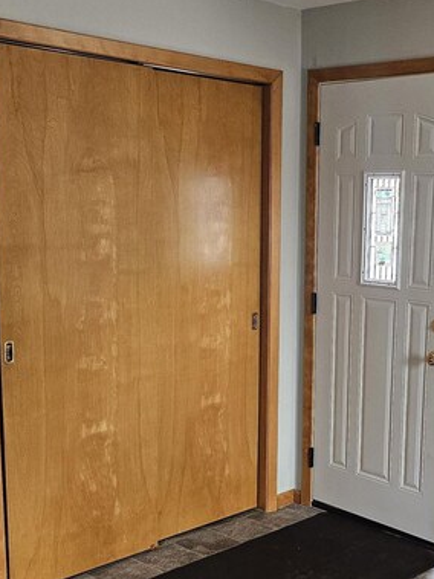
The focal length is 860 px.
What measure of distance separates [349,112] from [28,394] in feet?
6.39

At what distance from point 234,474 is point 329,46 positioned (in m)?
2.10

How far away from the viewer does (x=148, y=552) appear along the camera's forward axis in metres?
3.82

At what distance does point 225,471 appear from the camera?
4.16 metres

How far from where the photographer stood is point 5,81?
325 centimetres

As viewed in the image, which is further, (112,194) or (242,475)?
(242,475)

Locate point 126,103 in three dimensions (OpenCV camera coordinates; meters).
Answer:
(-0.36, -0.74, 3.59)

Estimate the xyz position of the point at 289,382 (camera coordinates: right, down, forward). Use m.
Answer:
(0.38, 0.48, 4.39)

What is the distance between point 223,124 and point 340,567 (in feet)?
6.71

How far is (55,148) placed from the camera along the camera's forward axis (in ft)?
11.1

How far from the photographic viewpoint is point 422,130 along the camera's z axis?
374 centimetres

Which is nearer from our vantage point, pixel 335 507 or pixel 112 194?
pixel 112 194

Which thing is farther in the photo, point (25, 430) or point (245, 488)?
point (245, 488)

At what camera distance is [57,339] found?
11.3 feet

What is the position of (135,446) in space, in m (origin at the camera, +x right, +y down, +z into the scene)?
(-0.35, 0.69, 3.73)

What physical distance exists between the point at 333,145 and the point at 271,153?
0.30 metres

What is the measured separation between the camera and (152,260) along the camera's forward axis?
373cm

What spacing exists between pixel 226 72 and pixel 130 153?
25.3 inches

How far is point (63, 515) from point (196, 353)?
94cm

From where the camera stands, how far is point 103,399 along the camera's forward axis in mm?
3597

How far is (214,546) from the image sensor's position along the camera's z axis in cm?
388
